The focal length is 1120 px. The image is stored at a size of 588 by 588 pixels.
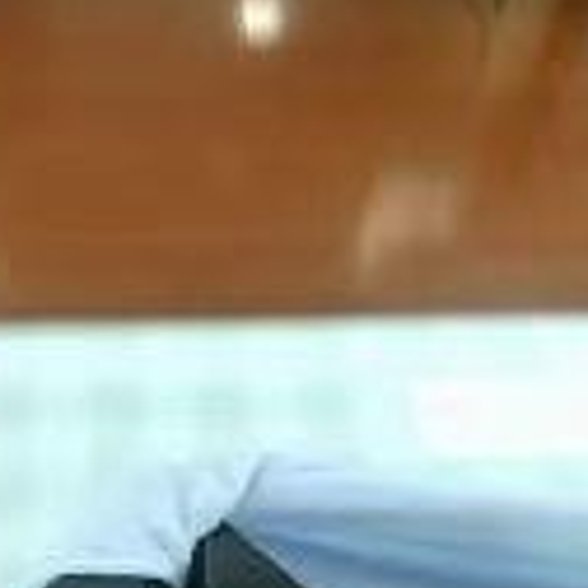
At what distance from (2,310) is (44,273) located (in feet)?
0.163

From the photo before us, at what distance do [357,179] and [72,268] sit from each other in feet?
0.872

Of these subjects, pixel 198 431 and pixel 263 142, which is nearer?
pixel 198 431

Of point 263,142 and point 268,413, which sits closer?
point 268,413

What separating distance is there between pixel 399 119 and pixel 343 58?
105 mm

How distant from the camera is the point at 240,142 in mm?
1008

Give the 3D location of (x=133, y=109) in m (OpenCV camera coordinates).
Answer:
(-0.146, -0.168, 1.026)

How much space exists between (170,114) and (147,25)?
0.144 metres

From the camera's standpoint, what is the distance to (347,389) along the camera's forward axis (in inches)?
32.09

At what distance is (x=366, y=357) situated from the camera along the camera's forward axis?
33.03 inches

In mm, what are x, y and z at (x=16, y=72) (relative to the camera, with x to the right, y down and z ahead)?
(-259, -208, 1048)

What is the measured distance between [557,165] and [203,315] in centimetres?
37.2

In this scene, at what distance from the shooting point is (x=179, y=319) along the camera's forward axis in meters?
0.850

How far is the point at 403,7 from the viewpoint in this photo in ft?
3.918

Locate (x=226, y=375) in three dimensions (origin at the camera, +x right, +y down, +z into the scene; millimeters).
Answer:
(-49, 59, 807)

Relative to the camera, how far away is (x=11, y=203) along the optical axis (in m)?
0.919

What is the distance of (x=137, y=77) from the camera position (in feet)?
3.481

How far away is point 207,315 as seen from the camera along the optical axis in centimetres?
85.6

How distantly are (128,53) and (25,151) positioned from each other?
0.176m

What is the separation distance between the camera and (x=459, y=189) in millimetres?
995
